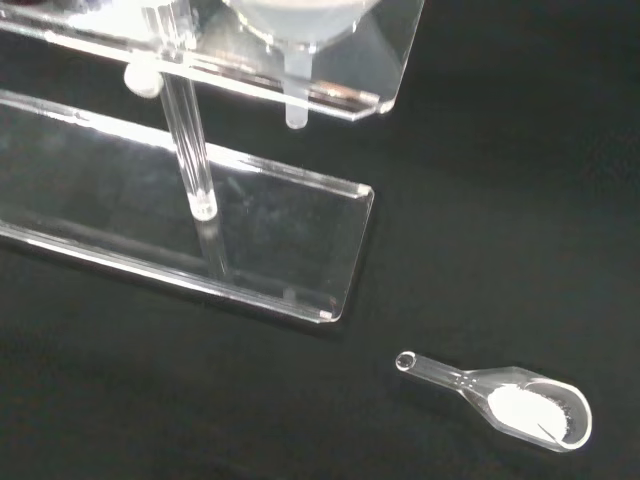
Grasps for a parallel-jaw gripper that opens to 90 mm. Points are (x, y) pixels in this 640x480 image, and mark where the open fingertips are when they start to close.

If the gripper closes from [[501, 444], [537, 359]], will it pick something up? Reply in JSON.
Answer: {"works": true}

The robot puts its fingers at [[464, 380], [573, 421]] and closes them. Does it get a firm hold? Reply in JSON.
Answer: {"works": false, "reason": "too_narrow"}

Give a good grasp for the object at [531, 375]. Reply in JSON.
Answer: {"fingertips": [[501, 451], [545, 356]]}

